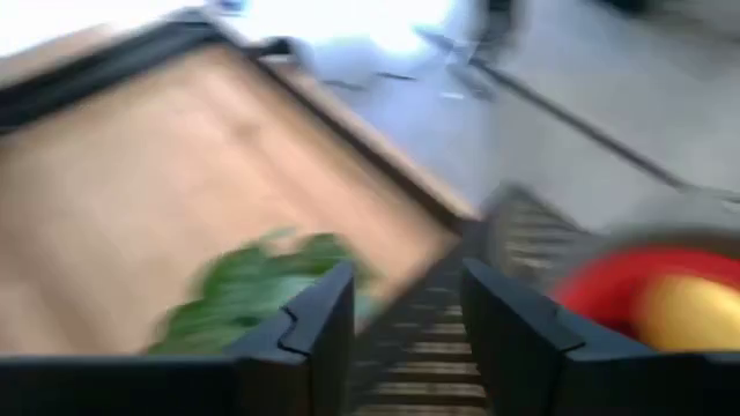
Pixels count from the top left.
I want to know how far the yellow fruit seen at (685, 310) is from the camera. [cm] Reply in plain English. In camera coordinates, the yellow fruit seen at (685, 310) has a depth of 15.8 centimeters.
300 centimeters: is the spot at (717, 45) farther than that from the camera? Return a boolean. False
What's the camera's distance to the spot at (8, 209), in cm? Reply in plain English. The spot at (8, 209) is at a depth of 42.0 centimeters.
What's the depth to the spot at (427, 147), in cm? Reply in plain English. The spot at (427, 147) is at a depth of 161.3 centimeters.
